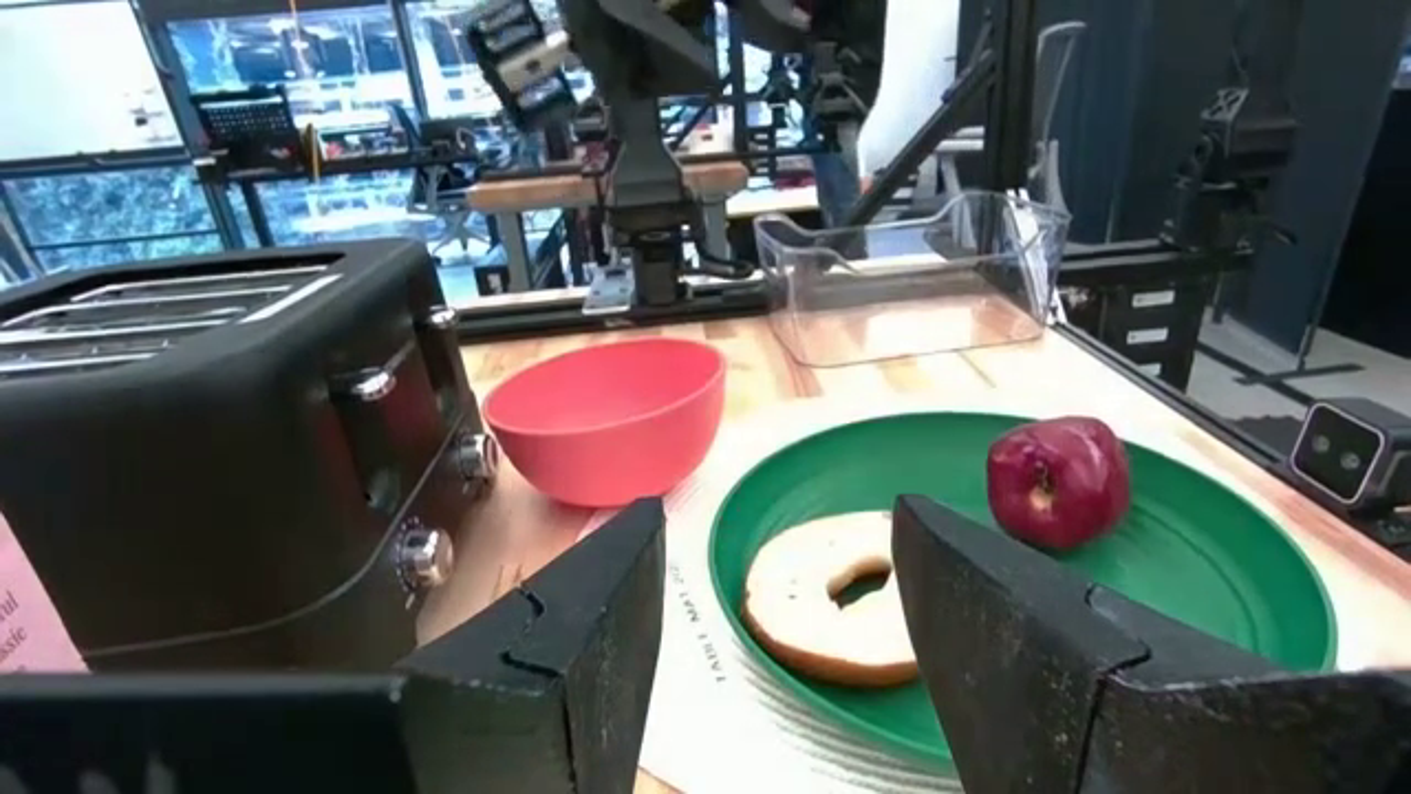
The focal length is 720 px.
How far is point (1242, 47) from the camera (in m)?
0.696
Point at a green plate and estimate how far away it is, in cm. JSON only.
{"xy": [1198, 559], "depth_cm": 33.9}
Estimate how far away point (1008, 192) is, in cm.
73.5
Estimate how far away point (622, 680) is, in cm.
7.9
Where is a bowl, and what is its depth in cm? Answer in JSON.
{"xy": [576, 431], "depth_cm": 38.7}
